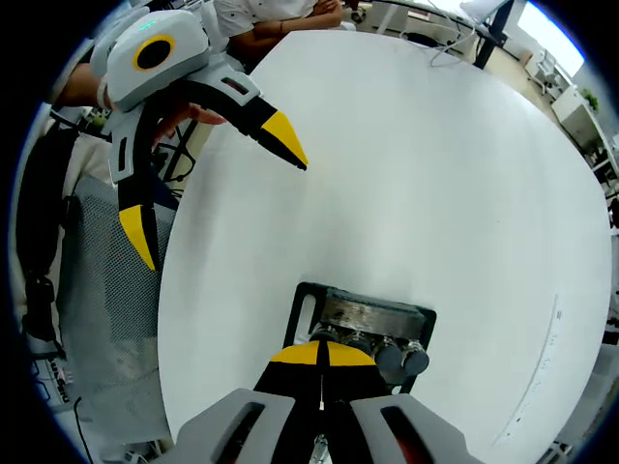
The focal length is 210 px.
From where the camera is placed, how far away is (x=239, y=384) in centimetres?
17.8

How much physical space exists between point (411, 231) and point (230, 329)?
20.8 centimetres

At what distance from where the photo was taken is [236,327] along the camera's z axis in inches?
7.41

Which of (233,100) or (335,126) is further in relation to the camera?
(335,126)

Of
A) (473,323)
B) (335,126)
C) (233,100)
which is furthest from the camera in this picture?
(335,126)

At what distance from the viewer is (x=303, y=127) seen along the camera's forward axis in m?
0.214

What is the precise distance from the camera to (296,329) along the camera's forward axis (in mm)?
180

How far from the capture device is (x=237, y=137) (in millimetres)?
222

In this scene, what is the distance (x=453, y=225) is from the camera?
0.590 ft

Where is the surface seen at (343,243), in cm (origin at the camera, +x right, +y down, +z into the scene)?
(2.3, -0.2, 18.9)

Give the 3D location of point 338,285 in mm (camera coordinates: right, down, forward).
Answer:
(19, 37, 184)

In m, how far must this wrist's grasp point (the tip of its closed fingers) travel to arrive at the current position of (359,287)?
0.069

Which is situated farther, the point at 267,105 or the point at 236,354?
the point at 236,354

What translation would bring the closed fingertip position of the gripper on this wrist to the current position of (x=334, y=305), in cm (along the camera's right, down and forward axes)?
(0.7, -1.9, 1.6)

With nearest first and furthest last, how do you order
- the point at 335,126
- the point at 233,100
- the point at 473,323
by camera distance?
the point at 233,100, the point at 473,323, the point at 335,126

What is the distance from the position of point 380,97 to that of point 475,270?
9.55 inches

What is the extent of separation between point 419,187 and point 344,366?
0.184 meters

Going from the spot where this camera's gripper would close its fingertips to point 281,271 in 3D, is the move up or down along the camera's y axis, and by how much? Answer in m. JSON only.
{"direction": "up", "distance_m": 0.037}

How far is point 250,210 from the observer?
204 mm

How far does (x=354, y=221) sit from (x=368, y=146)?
8.9 cm

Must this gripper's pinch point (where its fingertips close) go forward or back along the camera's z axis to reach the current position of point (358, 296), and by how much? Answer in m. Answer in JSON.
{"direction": "forward", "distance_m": 0.040}

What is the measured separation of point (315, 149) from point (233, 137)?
113 mm

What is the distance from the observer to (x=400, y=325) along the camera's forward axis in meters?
0.134

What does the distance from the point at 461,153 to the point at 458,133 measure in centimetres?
3.4

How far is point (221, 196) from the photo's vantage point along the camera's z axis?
211mm

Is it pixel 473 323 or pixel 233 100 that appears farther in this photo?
pixel 473 323

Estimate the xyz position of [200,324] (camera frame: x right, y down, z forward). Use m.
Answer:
(-0.133, 0.090, 0.193)
